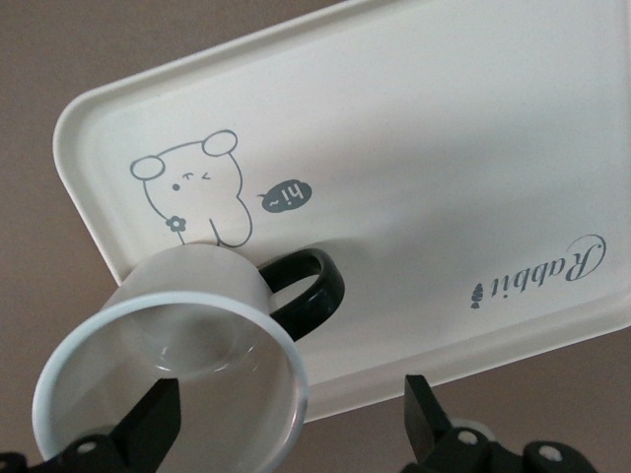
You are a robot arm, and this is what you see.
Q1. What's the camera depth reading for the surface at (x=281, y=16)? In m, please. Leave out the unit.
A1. 0.184

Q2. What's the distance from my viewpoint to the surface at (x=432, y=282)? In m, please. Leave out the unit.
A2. 0.229

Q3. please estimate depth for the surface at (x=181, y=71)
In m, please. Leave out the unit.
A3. 0.187

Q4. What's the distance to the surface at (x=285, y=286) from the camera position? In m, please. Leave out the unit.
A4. 0.211

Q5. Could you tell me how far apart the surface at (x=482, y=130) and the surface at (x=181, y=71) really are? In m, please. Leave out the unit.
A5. 0.158

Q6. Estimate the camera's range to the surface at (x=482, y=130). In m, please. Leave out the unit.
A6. 0.203

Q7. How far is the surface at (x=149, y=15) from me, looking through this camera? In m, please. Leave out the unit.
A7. 0.181

